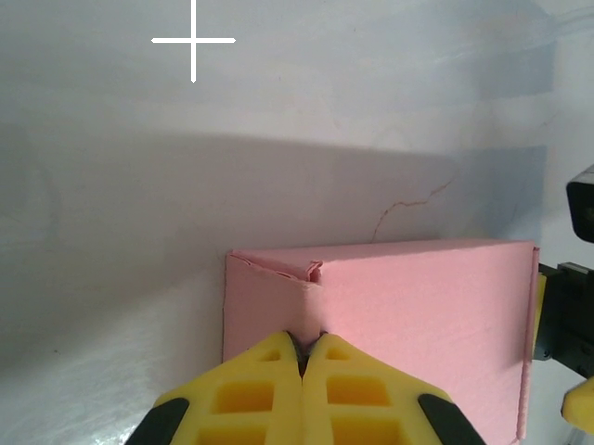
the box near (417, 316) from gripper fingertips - 1.9 inches
